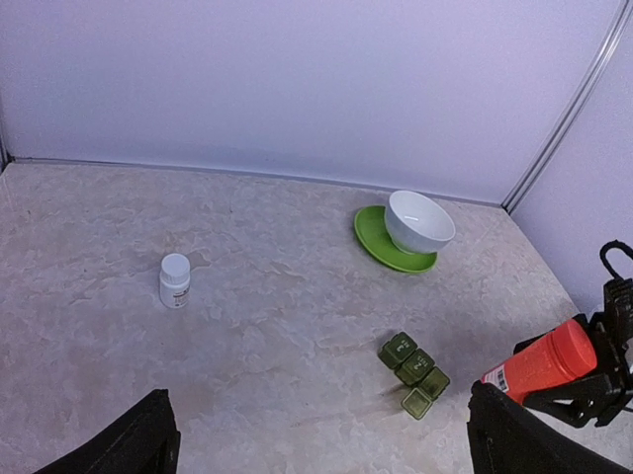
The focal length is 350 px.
From the camera's perspective, is 'to the right of the red cylindrical plastic bottle at <561, 357>' a wrong description of where the tiny white bottle at <174, 266> is?
yes
After mirroring the image top-to-bottom, which would appear higher, the red cylindrical plastic bottle at <561, 357> or the tiny white bottle at <174, 266>?
the red cylindrical plastic bottle
After a horizontal flip of the picture, would the red cylindrical plastic bottle at <561, 357> sit further to the right or left than the tiny white bottle at <174, 266>?
left
After turning the picture upside down, would the red cylindrical plastic bottle at <561, 357> end up nearer the top edge than the tiny white bottle at <174, 266>?
yes
